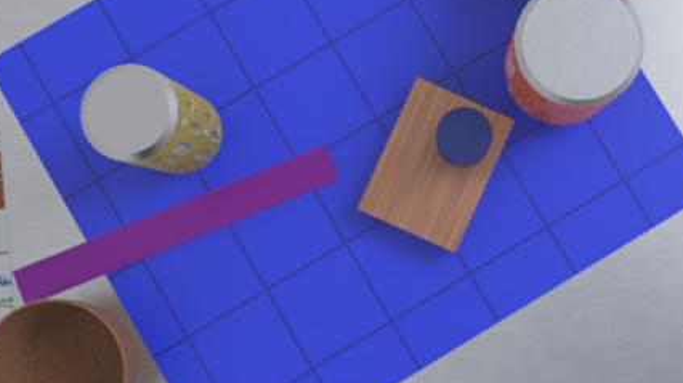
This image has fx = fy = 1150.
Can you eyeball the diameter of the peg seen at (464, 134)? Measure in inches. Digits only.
1.3
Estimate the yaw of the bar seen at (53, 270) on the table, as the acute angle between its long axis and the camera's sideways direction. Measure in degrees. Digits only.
22
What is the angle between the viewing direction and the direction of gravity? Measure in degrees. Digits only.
5
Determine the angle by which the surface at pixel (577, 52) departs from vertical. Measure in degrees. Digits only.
90
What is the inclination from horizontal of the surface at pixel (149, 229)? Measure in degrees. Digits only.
0
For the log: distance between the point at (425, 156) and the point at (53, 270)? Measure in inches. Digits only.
9.8
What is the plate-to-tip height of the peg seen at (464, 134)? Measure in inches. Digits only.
1.8
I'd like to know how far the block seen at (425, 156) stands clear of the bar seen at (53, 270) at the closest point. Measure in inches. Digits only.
0.8
